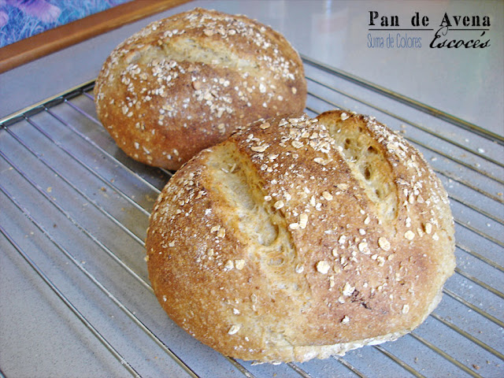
Input: Estimate the true distance between the spot at (x=216, y=203) and the crusty bread loaf at pixel (x=302, y=239). In mm, please. Roughly is fine.
Output: 72 mm
Input: Would the crusty bread loaf at pixel (x=302, y=239) be more than 200 mm from the camera in this shot? Answer yes or no.
Output: yes
Input: Say the depth of the spot at (x=336, y=153). In mm, please. Roughly is fine.
Output: 513 mm
Input: From where this photo was taken, how far away is the spot at (x=357, y=282), in mm? Roughly is fine.
Output: 466 mm
Input: Please report the distance between the lens and the spot at (x=216, y=203). In mm, please. Roughly is fine.
Output: 504 mm
Input: Are the camera and the spot at (x=319, y=201) separated by more than 1000 mm? Answer yes or no.
Output: no
Input: How far does the spot at (x=357, y=282) sit from the spot at (x=336, y=153), in mm? Roughly is fine.
Output: 99 mm
